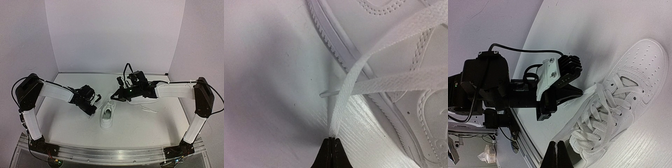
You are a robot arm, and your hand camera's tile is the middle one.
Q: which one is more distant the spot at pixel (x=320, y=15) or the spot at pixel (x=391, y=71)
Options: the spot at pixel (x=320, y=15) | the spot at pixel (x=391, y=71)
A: the spot at pixel (x=320, y=15)
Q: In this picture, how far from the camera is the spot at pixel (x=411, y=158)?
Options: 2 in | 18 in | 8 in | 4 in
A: 4 in
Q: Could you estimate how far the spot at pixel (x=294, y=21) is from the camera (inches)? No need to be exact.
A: 4 in
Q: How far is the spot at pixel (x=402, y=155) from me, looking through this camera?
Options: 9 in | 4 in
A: 4 in
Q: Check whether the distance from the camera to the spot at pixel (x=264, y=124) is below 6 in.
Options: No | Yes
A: Yes
